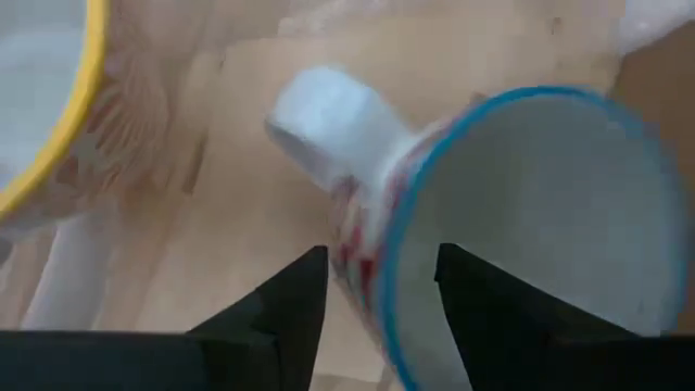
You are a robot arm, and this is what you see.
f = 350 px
How far would my fingertips travel in a straight line to get to the orange-patterned mug located at x=83, y=96?
(a) 2.0cm (b) 4.1cm (c) 8.3cm
=> c
